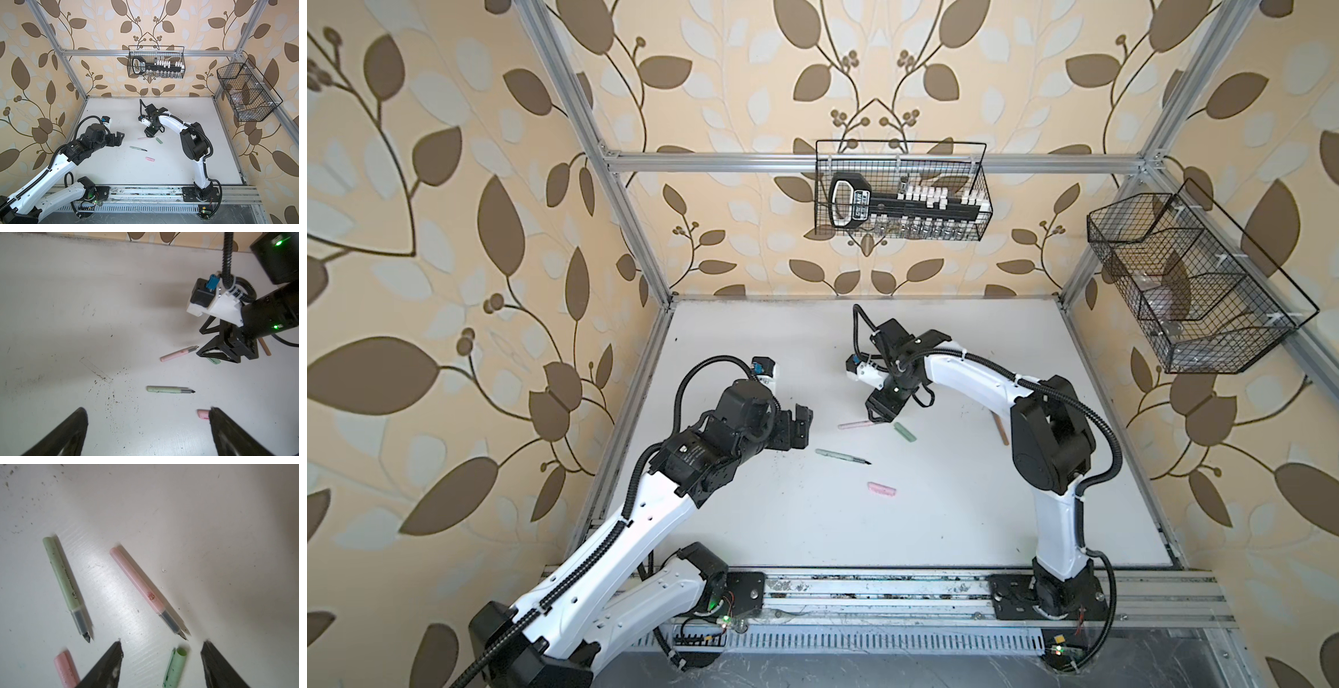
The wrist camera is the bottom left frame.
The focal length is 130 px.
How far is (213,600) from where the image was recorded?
5.41 inches

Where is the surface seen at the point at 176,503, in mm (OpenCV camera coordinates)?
(28, -68, 129)

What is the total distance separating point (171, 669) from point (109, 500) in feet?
0.617

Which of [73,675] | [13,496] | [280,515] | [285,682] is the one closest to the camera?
[280,515]

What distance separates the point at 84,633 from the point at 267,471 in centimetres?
24.4

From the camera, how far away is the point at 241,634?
13.7 cm

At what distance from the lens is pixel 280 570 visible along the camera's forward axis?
0.120 meters

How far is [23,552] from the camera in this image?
0.568ft

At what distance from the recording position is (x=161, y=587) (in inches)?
5.77

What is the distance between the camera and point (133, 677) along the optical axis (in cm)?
17.4

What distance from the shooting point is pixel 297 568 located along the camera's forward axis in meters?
0.116

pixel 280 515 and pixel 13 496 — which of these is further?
pixel 13 496

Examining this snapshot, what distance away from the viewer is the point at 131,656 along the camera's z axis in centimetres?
16.9

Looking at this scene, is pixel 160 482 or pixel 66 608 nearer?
pixel 160 482

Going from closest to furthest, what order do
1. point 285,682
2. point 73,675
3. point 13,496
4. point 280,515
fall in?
point 280,515 → point 285,682 → point 13,496 → point 73,675

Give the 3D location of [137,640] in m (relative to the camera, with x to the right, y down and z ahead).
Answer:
(-0.014, 0.073, 0.164)

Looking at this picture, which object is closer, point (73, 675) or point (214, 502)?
point (214, 502)

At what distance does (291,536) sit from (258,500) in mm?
46

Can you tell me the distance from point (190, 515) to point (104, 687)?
14.3 cm

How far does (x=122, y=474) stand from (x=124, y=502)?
0.025 m

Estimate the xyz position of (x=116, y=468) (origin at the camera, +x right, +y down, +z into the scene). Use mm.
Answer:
(-33, -101, 136)

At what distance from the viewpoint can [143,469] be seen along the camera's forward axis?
0.130m

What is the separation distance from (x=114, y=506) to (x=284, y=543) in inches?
6.79
